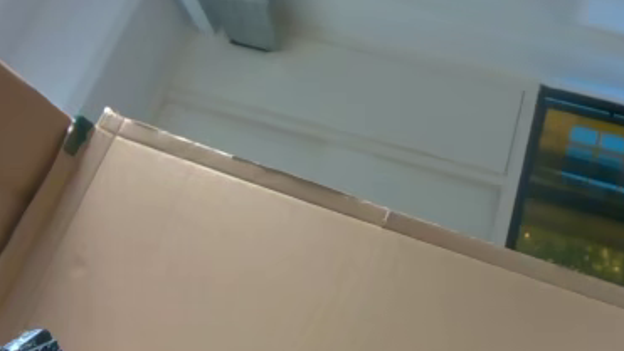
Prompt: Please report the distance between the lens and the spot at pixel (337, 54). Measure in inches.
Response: 121.9

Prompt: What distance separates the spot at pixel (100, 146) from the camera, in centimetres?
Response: 96.5

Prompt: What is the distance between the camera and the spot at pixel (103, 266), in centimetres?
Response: 90.4

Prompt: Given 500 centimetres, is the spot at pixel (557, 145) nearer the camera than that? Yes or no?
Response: yes

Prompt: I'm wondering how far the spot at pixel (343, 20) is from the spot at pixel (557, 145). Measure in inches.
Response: 51.7

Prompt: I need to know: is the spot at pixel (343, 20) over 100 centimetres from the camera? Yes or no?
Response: yes

